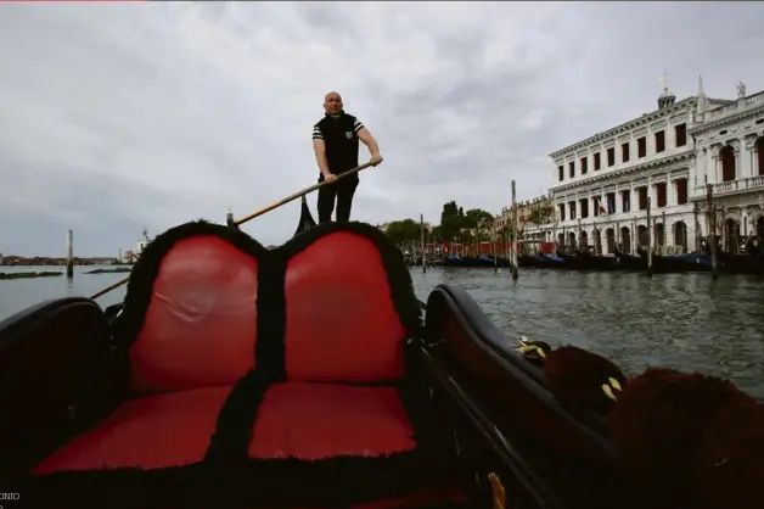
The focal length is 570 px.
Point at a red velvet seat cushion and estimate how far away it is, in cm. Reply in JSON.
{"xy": [145, 435], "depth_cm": 138.8}
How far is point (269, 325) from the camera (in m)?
1.539
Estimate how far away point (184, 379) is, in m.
1.515
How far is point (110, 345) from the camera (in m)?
1.515
